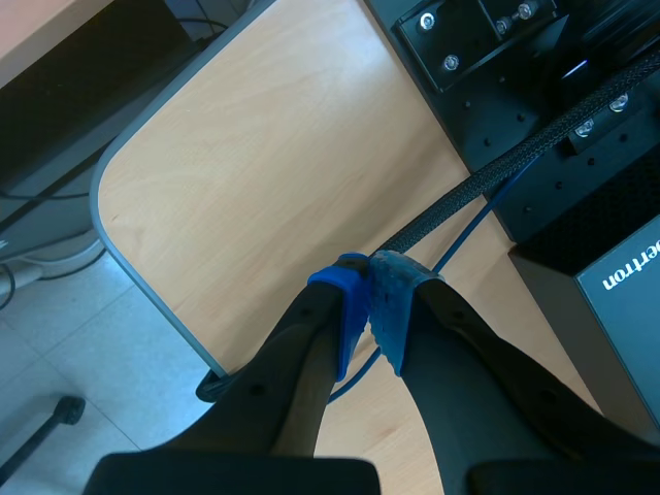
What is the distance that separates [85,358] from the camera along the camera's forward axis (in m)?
1.020

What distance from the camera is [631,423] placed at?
0.308 m

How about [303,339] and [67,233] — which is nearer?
[303,339]

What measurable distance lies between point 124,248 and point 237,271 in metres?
0.080

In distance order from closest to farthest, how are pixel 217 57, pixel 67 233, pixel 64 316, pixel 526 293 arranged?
pixel 217 57 < pixel 526 293 < pixel 67 233 < pixel 64 316

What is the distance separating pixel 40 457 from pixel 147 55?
45.03 inches

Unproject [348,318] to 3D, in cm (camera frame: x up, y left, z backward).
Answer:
(-1.7, -0.4, -11.0)

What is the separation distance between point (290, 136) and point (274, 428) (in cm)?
24.9

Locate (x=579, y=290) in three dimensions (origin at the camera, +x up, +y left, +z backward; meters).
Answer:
(-0.021, -0.151, -0.248)

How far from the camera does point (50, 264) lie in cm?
95.6

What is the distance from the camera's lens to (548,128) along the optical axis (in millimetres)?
247

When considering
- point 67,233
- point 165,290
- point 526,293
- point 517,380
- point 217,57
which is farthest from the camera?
point 67,233

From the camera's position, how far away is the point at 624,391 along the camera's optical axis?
0.931 ft

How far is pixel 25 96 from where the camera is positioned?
1.339 ft

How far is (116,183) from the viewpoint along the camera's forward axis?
0.276 meters

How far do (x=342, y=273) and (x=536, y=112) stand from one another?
10.06 inches

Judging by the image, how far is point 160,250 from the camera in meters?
0.288

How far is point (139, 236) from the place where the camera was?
0.285m

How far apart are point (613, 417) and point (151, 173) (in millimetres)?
411

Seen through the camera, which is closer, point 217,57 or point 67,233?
point 217,57

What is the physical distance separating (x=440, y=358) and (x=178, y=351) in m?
1.066

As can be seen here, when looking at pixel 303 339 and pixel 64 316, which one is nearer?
pixel 303 339

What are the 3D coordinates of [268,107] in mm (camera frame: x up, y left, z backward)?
(102, 45, -279)
